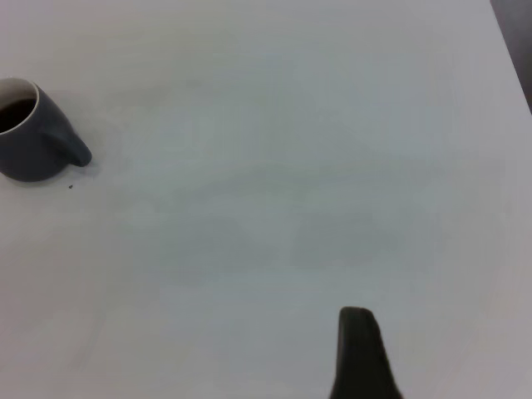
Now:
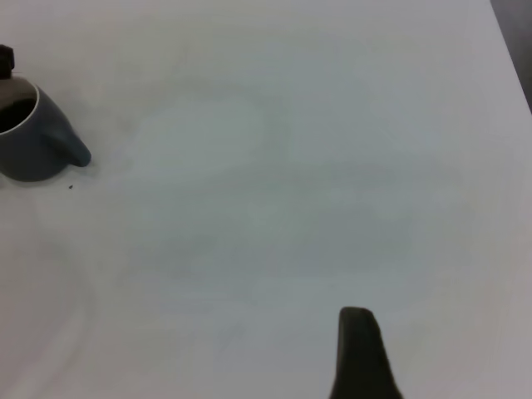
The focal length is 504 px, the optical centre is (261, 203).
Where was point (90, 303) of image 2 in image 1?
[89, 303]
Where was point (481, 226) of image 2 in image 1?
[480, 227]
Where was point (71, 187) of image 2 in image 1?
[71, 187]
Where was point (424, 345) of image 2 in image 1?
[422, 345]
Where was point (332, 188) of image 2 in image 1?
[331, 188]
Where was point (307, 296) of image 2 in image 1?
[306, 296]
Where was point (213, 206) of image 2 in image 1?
[212, 206]
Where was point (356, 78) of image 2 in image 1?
[355, 79]
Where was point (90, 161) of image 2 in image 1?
[90, 161]
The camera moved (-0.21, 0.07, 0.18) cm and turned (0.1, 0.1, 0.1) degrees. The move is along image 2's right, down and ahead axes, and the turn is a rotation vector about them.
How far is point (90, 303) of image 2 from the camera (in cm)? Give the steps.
Same point in image 1: (89, 303)
Lens distortion: small
Without the rotation = (89, 303) rotated by (-0.1, -0.1, -0.1) degrees = (88, 304)
Disparity in x = 88 - 90 = -2 px, too small to triangulate
Depth ≈ 49.6 cm
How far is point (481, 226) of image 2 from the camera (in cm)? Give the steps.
Same point in image 1: (480, 227)
Lens distortion: small
Without the rotation = (480, 227) rotated by (-0.1, -0.1, -0.1) degrees = (479, 227)
Disparity in x = 479 - 481 = -2 px, too small to triangulate
Depth ≈ 51.2 cm
